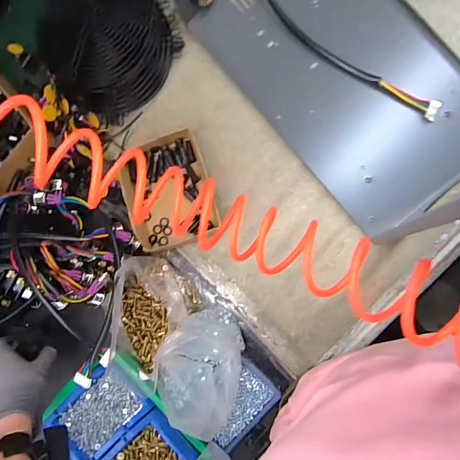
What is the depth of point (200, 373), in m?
0.512
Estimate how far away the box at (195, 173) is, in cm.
61.6
